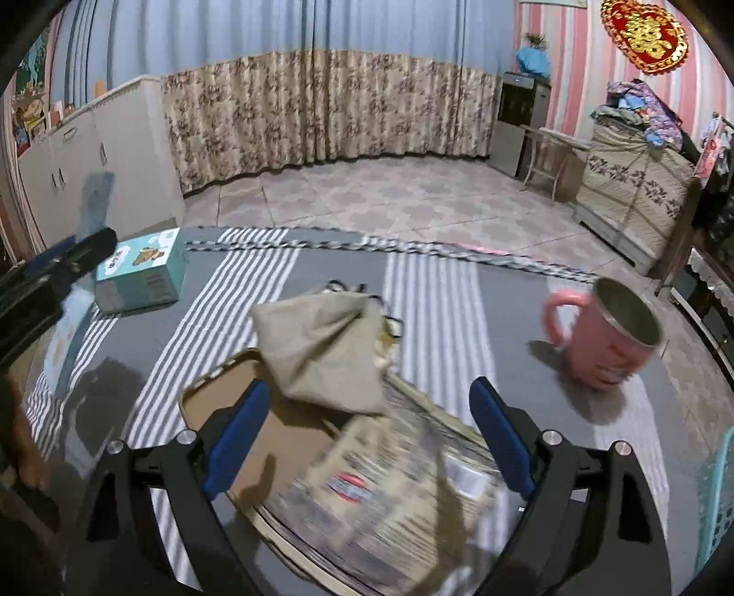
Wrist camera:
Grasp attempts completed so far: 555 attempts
> Depth of pixel [447, 239] from the viewer?
Maybe 1264 mm.
> Is it more than 300 mm from the camera to the pink mug at [606, 339]? (Y/N)
N
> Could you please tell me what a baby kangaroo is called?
A joey
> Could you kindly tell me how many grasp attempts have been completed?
555 attempts
> Give me the range from the camera to the spot at [321, 353].
It's roughly 164 mm from the lens.
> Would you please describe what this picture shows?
A gripper with blue-padded jaws reaches over a grey and white striped cloth holding a mug, a small teal box and a beige cloth item on a shallow tray, with curtains and a tiled floor behind.
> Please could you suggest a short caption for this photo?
Gripper above a striped tablecloth
> If I'm looking through this camera, how far away is the shallow cardboard tray at [275, 436]?
Estimated at 151 mm.
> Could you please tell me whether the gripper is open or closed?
The gripper is open, with its two jaws spread apart.
